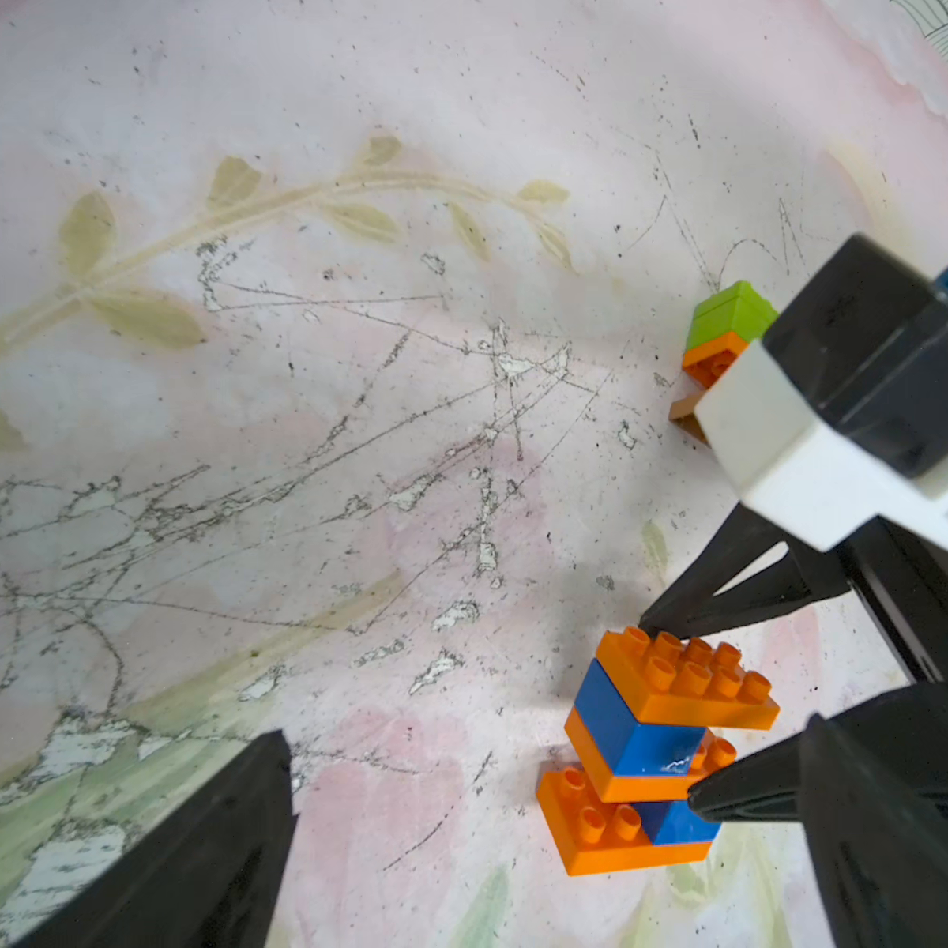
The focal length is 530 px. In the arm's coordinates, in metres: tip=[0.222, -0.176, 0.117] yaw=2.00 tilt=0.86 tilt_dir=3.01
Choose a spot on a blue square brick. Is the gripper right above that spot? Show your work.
Blue square brick: at (641, 748)
Spot straight below the gripper: (390, 681)
Error right in the picture ≈ 0.068 m
Error up in the picture ≈ -0.018 m
Picture right, in the arm's axes = (cos(yaw), sin(yaw)) = (cos(2.00), sin(2.00)) = (-0.416, 0.909)
Picture up, in the arm's axes = (-sin(yaw), cos(yaw)) = (-0.909, -0.416)
Move = error right · picture right + error up · picture up = 0.068 · (-0.416, 0.909) + (-0.018) · (-0.909, -0.416) = (-0.012, 0.069) m
New position = tip + move = (0.222, -0.176) + (-0.012, 0.069) = (0.210, -0.107) m
Length of the move = √((-0.012)² + 0.069²) = 0.070 m
Lined up (within 0.02 m)? 0.070 ≥ 0.02, so no
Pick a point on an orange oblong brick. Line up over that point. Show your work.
Orange oblong brick: at (615, 788)
Spot straight below the gripper: (390, 681)
Error right in the picture ≈ 0.062 m
Error up in the picture ≈ -0.030 m
Picture right, in the arm's axes = (cos(yaw), sin(yaw)) = (cos(2.00), sin(2.00)) = (-0.416, 0.909)
Picture up, in the arm's axes = (-sin(yaw), cos(yaw)) = (-0.909, -0.416)
Move = error right · picture right + error up · picture up = 0.062 · (-0.416, 0.909) + (-0.030) · (-0.909, -0.416) = (0.001, 0.069) m
New position = tip + move = (0.222, -0.176) + (0.001, 0.069) = (0.223, -0.107) m
Length of the move = √(0.001² + 0.069²) = 0.069 m
Lined up before the move (within 0.02 m)? 0.069 ≥ 0.02, so no
